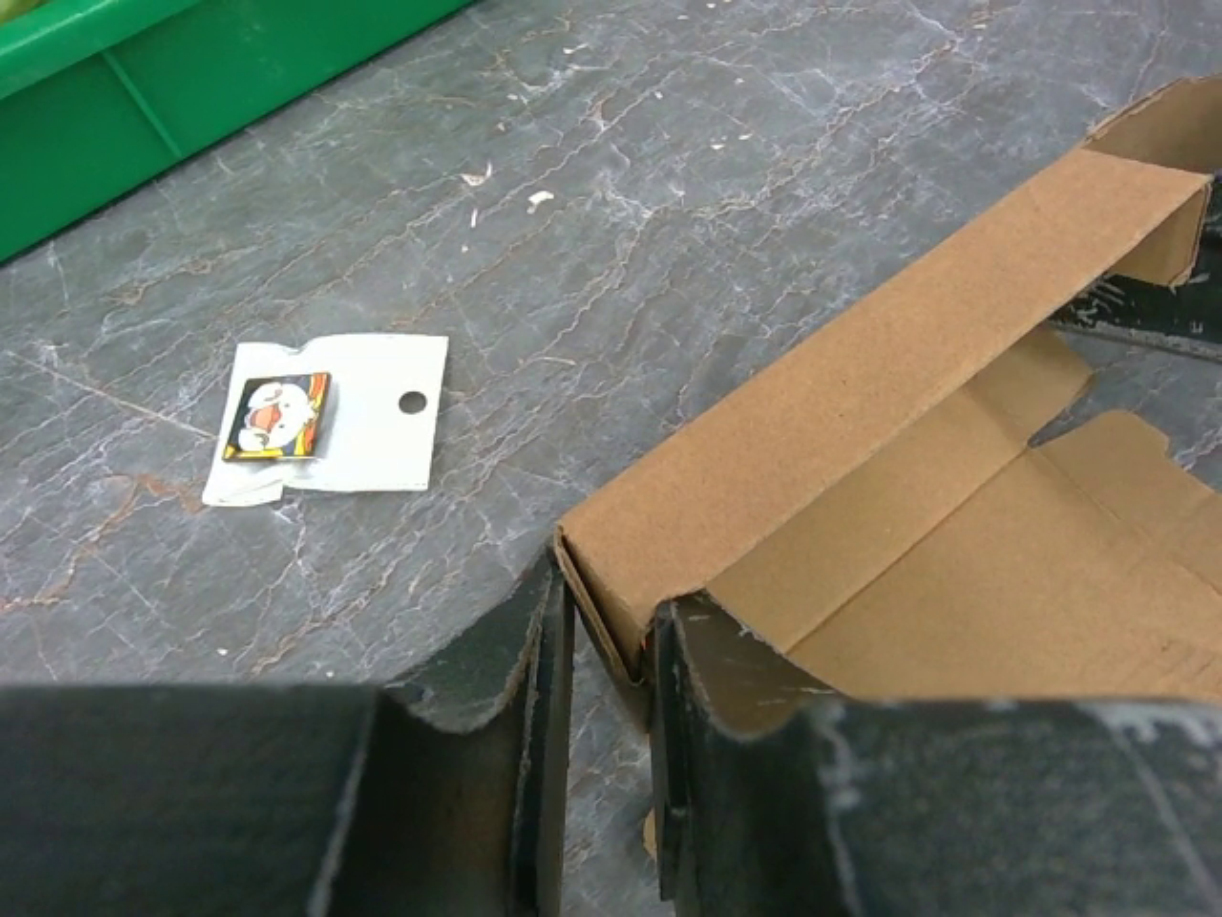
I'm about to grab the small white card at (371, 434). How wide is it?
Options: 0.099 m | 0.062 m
0.062 m
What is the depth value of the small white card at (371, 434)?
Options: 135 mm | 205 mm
205 mm
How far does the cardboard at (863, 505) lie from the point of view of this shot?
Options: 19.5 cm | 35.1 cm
19.5 cm
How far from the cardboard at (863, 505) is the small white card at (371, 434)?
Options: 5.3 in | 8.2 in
5.3 in
